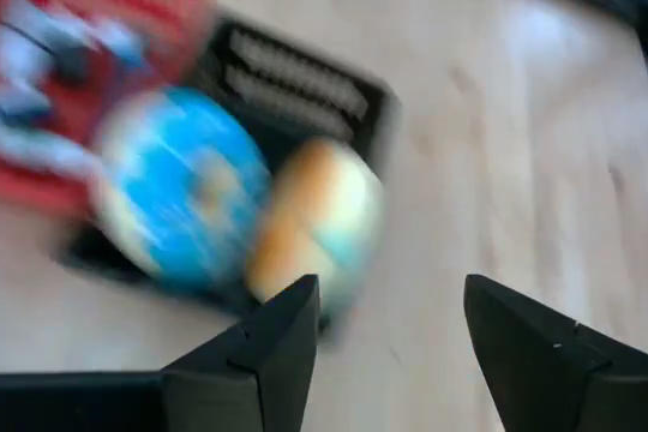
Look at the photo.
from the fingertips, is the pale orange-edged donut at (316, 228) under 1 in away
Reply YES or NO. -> NO
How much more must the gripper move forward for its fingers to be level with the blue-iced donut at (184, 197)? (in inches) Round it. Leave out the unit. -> 2
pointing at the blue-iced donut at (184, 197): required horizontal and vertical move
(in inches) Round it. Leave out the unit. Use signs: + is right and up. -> (-3, 0)
